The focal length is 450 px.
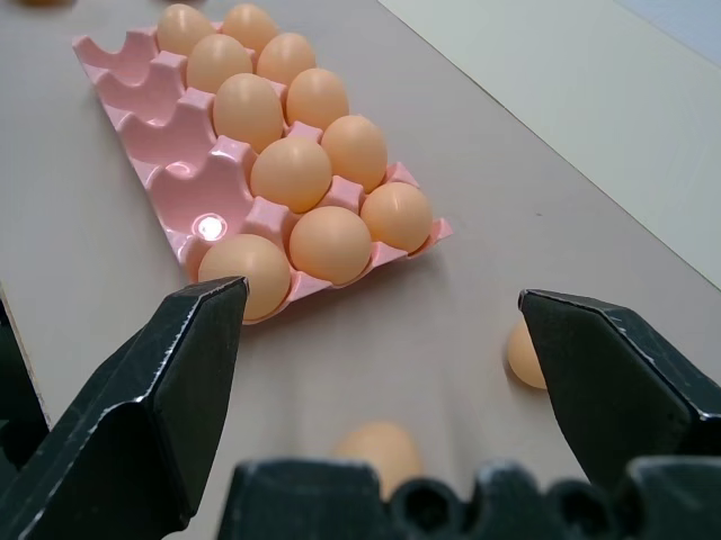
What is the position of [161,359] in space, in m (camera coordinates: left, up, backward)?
(0.027, -0.013, -0.061)

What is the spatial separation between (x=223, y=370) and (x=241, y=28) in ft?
0.96

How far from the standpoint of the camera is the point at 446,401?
0.686 feet

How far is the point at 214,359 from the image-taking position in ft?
0.25

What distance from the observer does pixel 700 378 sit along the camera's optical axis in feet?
0.20

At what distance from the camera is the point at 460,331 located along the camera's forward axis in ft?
0.77

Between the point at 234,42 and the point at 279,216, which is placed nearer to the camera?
the point at 279,216

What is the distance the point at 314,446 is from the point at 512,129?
29.7 centimetres

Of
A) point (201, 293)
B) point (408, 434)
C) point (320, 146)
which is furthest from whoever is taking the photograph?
point (320, 146)

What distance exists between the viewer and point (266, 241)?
0.655 ft

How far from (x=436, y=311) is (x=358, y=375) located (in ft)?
0.19

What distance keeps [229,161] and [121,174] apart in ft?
0.25

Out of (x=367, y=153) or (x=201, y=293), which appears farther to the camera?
(x=367, y=153)

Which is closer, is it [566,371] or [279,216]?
[566,371]

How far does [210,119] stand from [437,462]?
0.705 feet

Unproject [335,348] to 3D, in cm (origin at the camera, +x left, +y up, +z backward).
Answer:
(1.0, -3.8, -21.6)

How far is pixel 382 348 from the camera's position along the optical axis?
22.0 cm

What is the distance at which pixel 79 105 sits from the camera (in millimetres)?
286

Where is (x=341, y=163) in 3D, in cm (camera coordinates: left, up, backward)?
(0.7, 5.8, -24.6)

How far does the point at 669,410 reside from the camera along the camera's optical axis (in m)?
0.06

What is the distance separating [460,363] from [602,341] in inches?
6.07

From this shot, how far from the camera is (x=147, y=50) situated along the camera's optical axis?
292mm

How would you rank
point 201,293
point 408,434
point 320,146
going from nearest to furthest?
point 201,293 → point 408,434 → point 320,146
